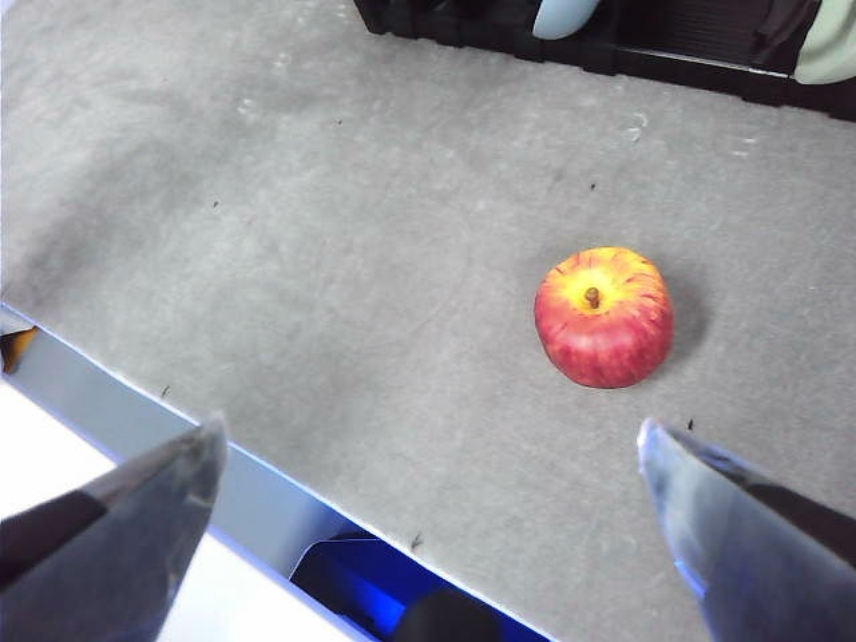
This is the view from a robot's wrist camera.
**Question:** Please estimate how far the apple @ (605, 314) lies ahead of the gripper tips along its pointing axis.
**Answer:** 0.162 m.

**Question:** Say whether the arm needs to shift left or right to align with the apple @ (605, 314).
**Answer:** Right.

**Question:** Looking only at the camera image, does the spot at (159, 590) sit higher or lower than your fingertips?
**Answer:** Lower.

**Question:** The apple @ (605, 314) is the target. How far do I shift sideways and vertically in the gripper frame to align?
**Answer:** 0.082 m right / 0.033 m down.

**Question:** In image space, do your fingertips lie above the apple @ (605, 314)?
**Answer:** No.

